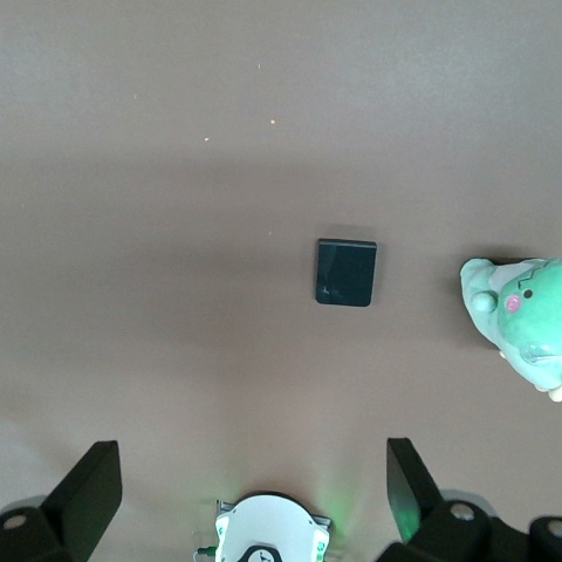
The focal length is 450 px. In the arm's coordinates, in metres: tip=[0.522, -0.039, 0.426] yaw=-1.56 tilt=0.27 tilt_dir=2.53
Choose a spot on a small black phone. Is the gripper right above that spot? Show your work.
Small black phone: at (347, 271)
Where the gripper would land: (326, 217)
Error right in the image ≈ 0.027 m
Error up in the image ≈ -0.065 m
Image right, in the arm's axes = (cos(yaw), sin(yaw)) = (cos(-1.56), sin(-1.56)) = (0.011, -1.000)
Image up, in the arm's axes = (-sin(yaw), cos(yaw)) = (1.000, 0.011)
Move = error right · image right + error up · image up = 0.027 · (0.011, -1.000) + (-0.065) · (1.000, 0.011) = (-0.065, -0.028) m
Target = tip + move = (0.522, -0.039) + (-0.065, -0.028) = (0.457, -0.067) m
Distance to move = √((-0.065)² + (-0.028)²) = 0.071 m
Lined up (within 0.02 m)? 0.071 ≥ 0.02, so no
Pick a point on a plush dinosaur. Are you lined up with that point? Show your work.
Plush dinosaur: at (545, 317)
Where the gripper would land: (326, 217)
Error right in the image ≈ 0.204 m
Error up in the image ≈ -0.053 m
Image right, in the arm's axes = (cos(yaw), sin(yaw)) = (cos(-1.56), sin(-1.56)) = (0.011, -1.000)
Image up, in the arm's axes = (-sin(yaw), cos(yaw)) = (1.000, 0.011)
Move = error right · image right + error up · image up = 0.204 · (0.011, -1.000) + (-0.053) · (1.000, 0.011) = (-0.051, -0.205) m
Target = tip + move = (0.522, -0.039) + (-0.051, -0.205) = (0.471, -0.244) m
Distance to move = √((-0.051)² + (-0.205)²) = 0.211 m
Lined up (within 0.02 m)? 0.211 ≥ 0.02, so no
